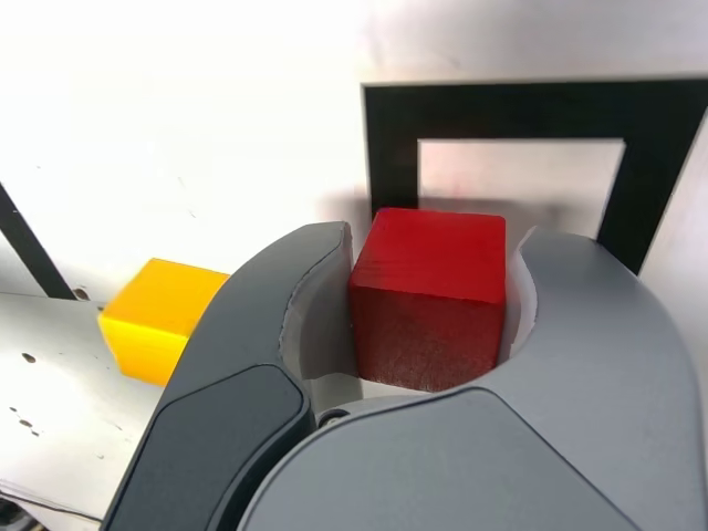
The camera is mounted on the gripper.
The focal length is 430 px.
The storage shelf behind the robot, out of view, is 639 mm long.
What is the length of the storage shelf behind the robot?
639 mm

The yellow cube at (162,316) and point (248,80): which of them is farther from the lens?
Between the yellow cube at (162,316) and point (248,80), the greater distance from the camera belongs to the yellow cube at (162,316).

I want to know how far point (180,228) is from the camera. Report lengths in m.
From the lens, point (180,228) is about 0.188 m away.

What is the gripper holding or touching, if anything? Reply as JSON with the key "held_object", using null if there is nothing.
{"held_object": "red cube"}

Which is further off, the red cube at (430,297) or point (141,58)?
Between the red cube at (430,297) and point (141,58), the object deeper in the scene is point (141,58).

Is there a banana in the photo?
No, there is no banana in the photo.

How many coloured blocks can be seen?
Two blocks

